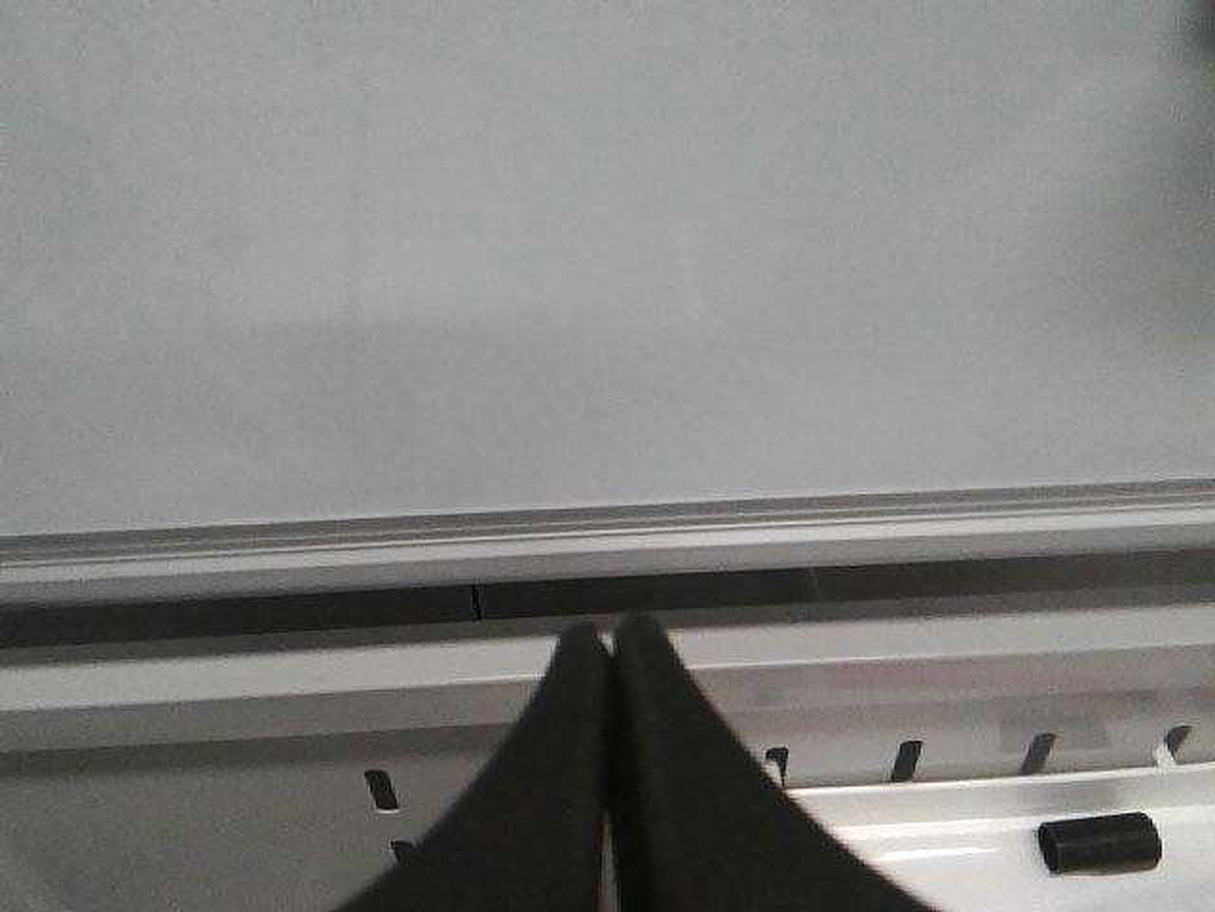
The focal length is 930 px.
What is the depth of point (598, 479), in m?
0.259
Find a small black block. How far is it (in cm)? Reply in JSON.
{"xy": [1096, 842], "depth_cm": 26.0}
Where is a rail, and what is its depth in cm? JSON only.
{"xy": [570, 534], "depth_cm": 23.4}
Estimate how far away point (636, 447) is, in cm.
25.7
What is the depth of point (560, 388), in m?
0.248
